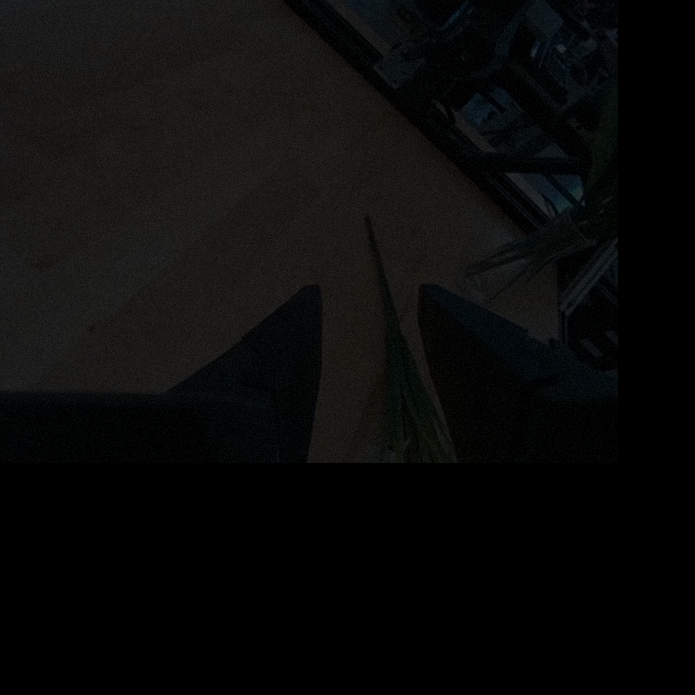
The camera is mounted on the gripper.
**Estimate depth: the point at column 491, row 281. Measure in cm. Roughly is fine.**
Around 50 cm.

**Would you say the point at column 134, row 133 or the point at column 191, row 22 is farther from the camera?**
The point at column 191, row 22.

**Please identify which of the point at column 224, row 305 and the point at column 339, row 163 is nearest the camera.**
The point at column 224, row 305.

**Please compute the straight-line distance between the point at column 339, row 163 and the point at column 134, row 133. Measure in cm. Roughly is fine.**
Around 23 cm.

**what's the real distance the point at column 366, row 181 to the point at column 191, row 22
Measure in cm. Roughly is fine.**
Around 27 cm.

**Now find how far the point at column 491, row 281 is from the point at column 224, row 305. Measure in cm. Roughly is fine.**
Around 34 cm.

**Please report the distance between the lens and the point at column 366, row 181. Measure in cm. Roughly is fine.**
Around 50 cm.

